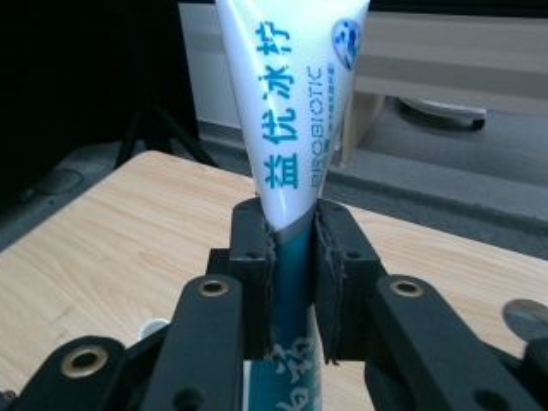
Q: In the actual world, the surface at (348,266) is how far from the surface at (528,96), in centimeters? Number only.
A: 134.7
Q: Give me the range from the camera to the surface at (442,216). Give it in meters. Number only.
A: 1.302
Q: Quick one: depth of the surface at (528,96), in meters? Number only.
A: 1.145
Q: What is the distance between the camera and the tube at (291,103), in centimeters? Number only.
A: 8.5
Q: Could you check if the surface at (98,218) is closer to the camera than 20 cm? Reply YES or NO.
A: NO.
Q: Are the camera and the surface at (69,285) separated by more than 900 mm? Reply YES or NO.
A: NO.
